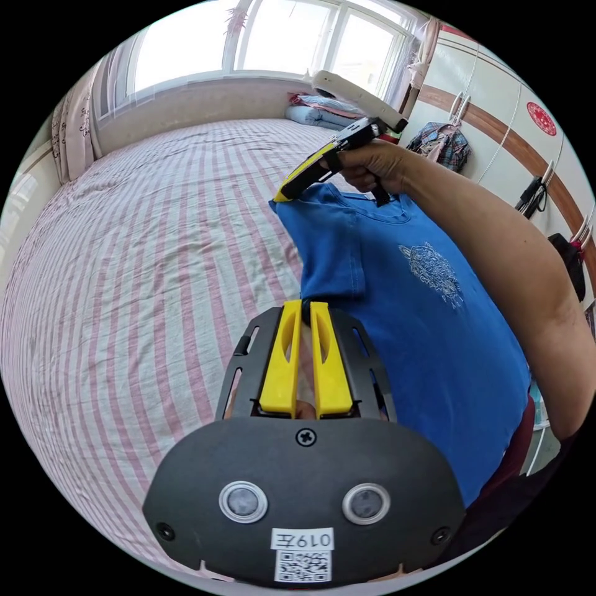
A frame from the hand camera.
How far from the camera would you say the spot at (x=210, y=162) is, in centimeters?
54.5 cm
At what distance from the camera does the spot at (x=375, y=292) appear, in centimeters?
33.1 cm
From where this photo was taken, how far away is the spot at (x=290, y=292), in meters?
0.320 m
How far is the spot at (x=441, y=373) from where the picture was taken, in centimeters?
26.9 cm
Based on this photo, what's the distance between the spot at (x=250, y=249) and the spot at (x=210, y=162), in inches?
23.2 in
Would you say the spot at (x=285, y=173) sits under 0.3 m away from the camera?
no
